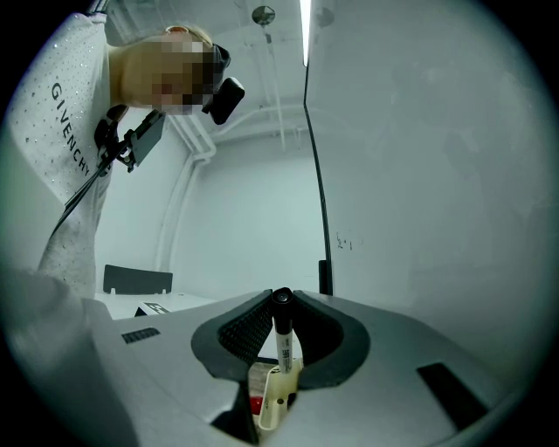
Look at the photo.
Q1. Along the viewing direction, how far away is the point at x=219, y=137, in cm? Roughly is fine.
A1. That's 218 cm.

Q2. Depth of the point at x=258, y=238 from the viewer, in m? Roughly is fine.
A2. Roughly 1.65 m from the viewpoint.

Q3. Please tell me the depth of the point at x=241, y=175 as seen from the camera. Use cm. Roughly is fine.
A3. 201 cm, roughly.

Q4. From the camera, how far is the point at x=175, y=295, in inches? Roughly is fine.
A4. Around 51 in.

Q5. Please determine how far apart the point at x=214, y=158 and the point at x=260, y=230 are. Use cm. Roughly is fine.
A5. Best guess: 176 cm.

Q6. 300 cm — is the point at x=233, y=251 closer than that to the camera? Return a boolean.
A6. true

